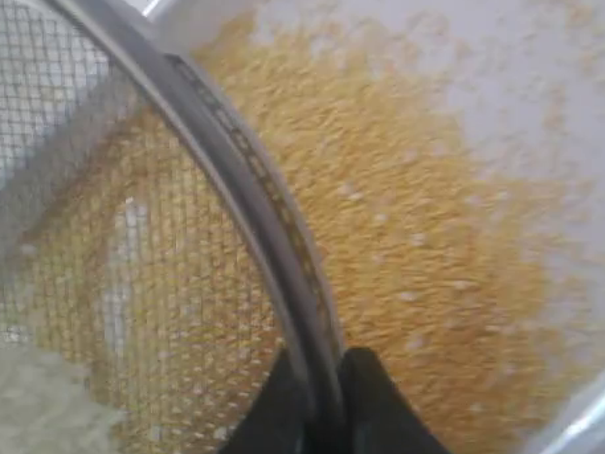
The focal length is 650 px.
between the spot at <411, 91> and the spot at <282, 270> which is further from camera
Of the spot at <411, 91> and the spot at <282, 270>, the camera is farther from the spot at <411, 91>.
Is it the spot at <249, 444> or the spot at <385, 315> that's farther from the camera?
In terms of distance to the camera, between the spot at <249, 444> and the spot at <385, 315> the larger belongs to the spot at <385, 315>.
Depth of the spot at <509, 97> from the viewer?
In this image, the depth of the spot at <509, 97> is roughly 18.2 cm.
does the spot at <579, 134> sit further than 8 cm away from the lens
Yes.
